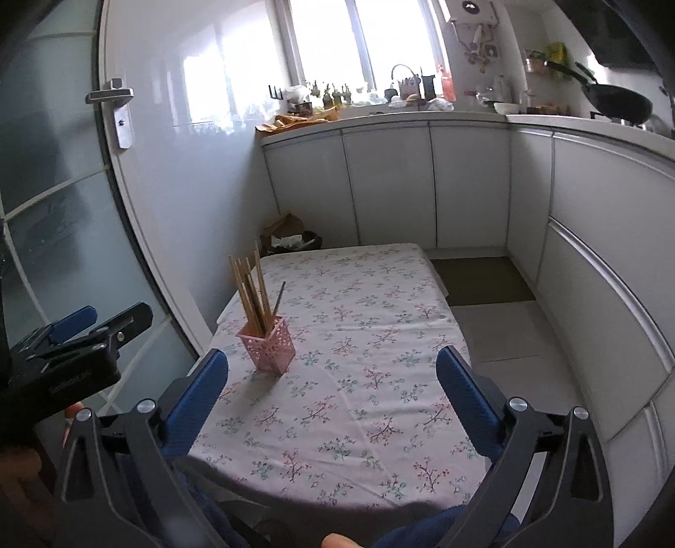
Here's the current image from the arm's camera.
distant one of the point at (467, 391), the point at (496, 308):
the point at (496, 308)
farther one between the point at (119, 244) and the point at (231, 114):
the point at (231, 114)
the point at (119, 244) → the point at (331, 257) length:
0.65 meters
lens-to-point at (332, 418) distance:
0.39 meters
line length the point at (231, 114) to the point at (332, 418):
1.15 meters
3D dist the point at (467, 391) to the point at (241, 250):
1.05 meters
